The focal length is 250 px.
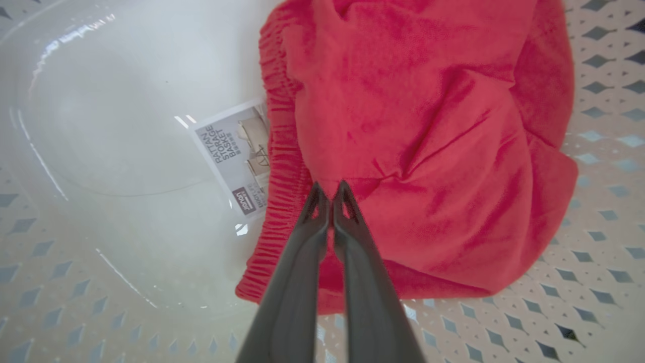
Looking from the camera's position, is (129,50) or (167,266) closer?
(129,50)

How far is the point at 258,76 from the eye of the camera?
12.6 centimetres

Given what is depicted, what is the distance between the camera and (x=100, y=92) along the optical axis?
10.2cm

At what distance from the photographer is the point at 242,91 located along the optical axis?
0.410ft

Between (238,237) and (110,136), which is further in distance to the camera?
(238,237)

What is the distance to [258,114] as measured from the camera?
0.132 meters

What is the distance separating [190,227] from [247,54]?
0.098 metres

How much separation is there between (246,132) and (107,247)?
93mm

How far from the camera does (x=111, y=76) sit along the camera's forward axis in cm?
10.2

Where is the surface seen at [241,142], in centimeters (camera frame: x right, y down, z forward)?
(-4.5, -1.6, 13.3)

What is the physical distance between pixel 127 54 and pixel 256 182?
84 millimetres

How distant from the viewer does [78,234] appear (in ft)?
0.366

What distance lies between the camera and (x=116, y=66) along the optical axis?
102 millimetres

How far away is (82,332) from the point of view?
3.95 inches

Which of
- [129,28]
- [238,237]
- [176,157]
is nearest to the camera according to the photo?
[129,28]

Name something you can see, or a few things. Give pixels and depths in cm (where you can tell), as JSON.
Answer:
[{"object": "paper label", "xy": [229, 152], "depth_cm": 13.2}, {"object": "red clothing", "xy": [428, 126]}]

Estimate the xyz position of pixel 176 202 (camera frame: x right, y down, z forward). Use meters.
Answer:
(-0.079, 0.016, 0.129)

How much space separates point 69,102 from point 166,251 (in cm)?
8.5
